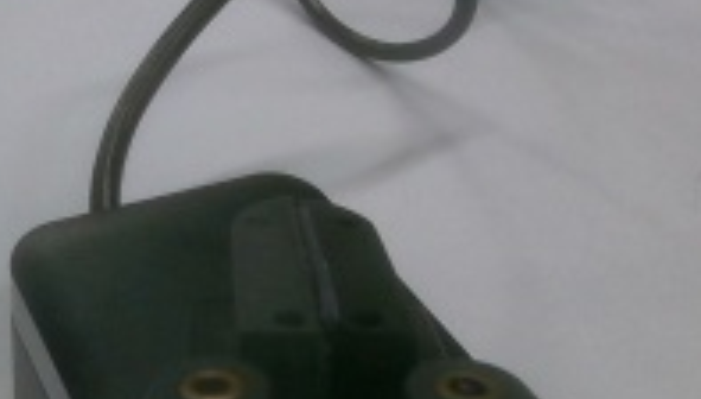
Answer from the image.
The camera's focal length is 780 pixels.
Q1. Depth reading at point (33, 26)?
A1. Roughly 26.7 centimeters.

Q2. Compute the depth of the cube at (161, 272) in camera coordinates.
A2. It's 11.9 centimeters away.

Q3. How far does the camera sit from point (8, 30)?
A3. Approximately 26.2 centimeters.

